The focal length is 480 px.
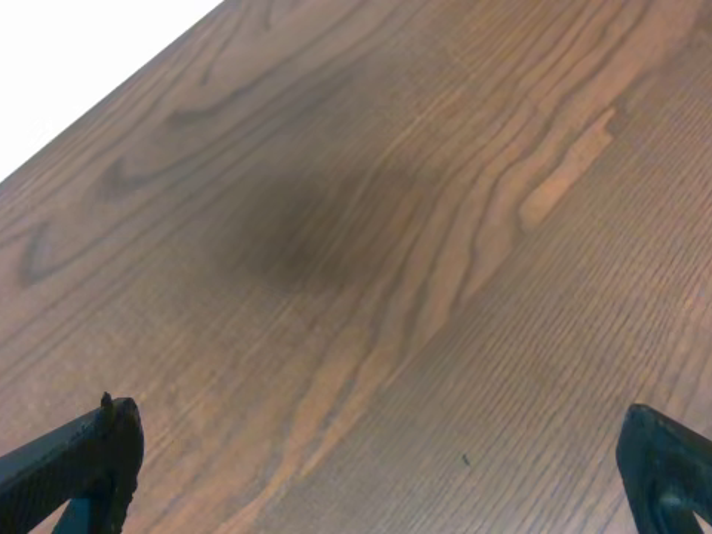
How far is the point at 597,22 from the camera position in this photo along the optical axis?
38.0 cm

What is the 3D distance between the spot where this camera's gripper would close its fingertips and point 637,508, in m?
0.050

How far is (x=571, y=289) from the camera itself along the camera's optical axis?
31.1 centimetres

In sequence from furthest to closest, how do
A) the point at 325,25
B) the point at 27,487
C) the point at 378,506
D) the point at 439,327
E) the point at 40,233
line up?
the point at 325,25 → the point at 40,233 → the point at 439,327 → the point at 378,506 → the point at 27,487

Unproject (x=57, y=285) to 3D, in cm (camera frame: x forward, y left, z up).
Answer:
(37.2, 22.5, -1.4)

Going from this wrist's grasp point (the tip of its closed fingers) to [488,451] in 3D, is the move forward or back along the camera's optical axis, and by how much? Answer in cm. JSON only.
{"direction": "forward", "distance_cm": 19.2}

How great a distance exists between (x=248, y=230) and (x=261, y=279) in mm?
41

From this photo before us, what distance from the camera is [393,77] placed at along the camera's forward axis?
0.391 m

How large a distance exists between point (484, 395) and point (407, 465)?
0.210 feet

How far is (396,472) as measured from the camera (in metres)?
0.292

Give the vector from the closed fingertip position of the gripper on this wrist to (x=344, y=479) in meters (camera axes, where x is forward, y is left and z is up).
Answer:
(0.200, 0.011, -0.096)

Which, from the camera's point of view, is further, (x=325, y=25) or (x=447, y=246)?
(x=325, y=25)

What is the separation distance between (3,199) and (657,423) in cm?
47.9

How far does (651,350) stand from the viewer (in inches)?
11.45

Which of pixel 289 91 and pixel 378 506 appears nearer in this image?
pixel 378 506

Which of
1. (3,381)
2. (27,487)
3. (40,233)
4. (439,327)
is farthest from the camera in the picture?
(40,233)

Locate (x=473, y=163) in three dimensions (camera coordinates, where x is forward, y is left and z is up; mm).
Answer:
(354, -88, 77)

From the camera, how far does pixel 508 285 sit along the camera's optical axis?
0.319 m

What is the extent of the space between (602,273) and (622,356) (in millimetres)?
55

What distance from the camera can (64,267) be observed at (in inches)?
14.82

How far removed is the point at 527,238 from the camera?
328 millimetres

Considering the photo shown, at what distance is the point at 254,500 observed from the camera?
11.78 inches

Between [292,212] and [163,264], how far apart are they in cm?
10.3

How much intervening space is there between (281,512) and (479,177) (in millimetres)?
261

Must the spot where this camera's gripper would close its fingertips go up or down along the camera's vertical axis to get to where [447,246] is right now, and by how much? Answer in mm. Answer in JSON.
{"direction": "up", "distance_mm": 48}

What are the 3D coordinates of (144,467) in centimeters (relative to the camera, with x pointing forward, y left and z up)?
(31.6, 13.6, -13.0)

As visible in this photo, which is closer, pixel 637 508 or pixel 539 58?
pixel 637 508
